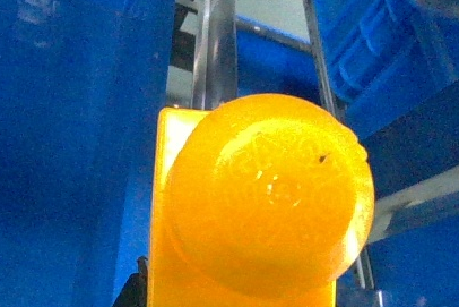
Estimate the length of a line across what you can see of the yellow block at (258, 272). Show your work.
Real span ~ 2.8 cm
Endpoints: (150, 272), (343, 273)
Span in pixels = sqrt((343 - 150)**2 + (273 - 272)**2) = 193 px
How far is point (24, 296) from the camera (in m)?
0.359
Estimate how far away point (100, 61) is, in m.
0.494
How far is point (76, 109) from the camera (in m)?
0.457
